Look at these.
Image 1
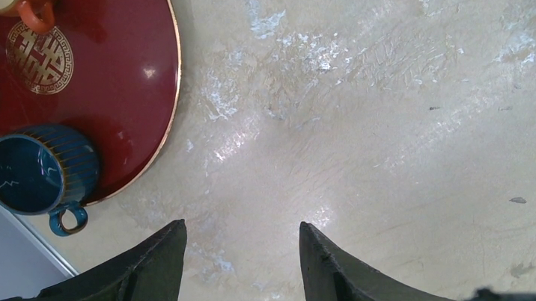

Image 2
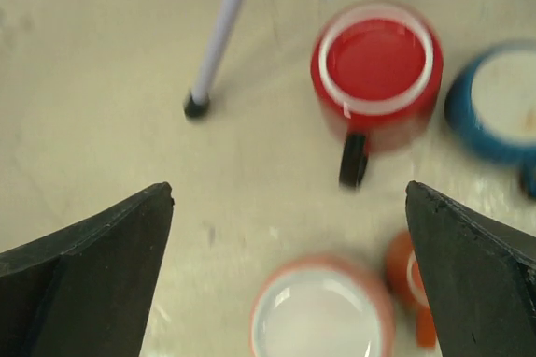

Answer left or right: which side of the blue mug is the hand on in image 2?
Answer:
Left
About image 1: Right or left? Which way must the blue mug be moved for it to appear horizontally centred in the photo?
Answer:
Right
